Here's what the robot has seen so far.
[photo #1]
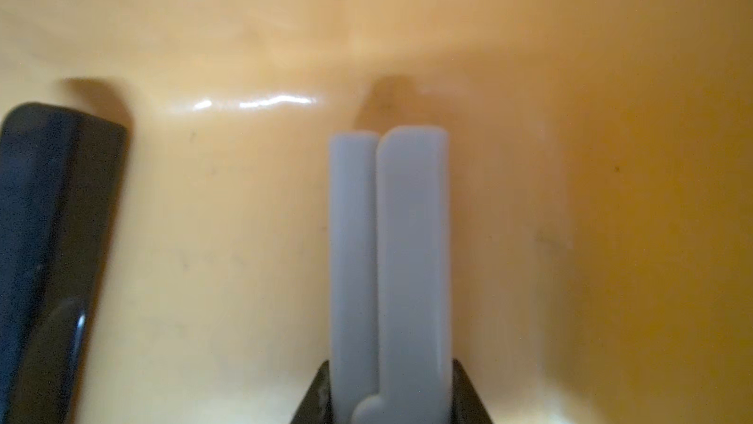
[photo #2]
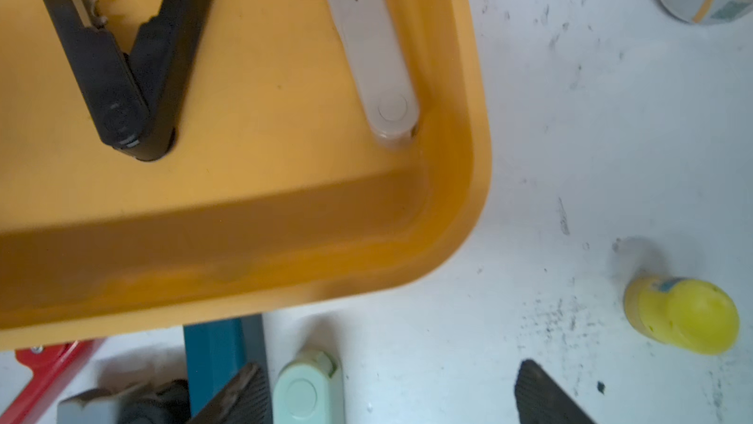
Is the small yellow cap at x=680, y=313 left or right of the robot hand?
Hmm, right.
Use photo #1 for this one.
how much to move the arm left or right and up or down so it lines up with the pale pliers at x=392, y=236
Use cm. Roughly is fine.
The move is 0 centimeters left and 5 centimeters up.
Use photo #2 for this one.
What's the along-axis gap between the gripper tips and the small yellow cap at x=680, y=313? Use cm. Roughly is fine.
Approximately 5 centimeters.
